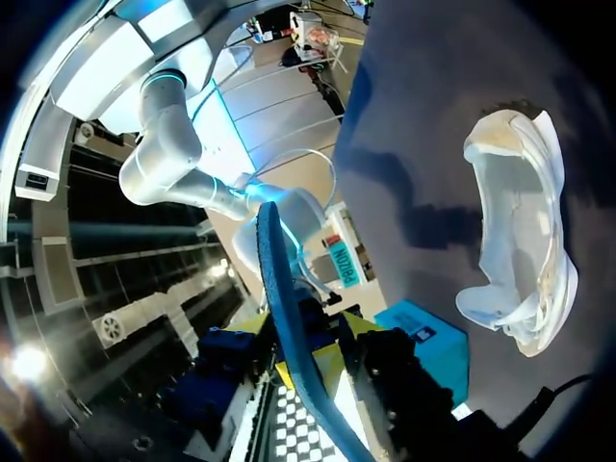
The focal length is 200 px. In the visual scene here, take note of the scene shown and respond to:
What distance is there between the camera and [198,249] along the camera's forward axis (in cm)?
578.3

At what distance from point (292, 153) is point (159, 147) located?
6.404ft

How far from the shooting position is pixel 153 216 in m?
4.43

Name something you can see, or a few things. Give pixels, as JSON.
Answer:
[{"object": "insole", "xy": [280, 279]}, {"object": "shoe", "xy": [519, 240]}]

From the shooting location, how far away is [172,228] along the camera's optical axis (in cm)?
480.4

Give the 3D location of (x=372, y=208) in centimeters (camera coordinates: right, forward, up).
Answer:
(22.4, 66.1, 9.3)

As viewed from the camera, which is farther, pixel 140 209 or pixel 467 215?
pixel 140 209

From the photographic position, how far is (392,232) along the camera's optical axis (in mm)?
583

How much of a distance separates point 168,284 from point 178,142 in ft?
17.16

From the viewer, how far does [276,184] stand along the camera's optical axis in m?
2.11

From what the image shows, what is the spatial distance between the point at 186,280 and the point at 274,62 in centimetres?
540.3

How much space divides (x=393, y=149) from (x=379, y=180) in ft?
0.46

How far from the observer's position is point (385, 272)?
2.646ft

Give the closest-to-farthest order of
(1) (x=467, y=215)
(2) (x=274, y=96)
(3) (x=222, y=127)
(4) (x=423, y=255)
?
1. (1) (x=467, y=215)
2. (4) (x=423, y=255)
3. (3) (x=222, y=127)
4. (2) (x=274, y=96)

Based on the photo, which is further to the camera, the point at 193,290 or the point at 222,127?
the point at 193,290

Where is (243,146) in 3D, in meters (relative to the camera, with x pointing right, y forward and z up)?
(-0.576, 1.683, 0.818)

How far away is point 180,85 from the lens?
312 mm

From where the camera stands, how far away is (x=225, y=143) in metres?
1.61
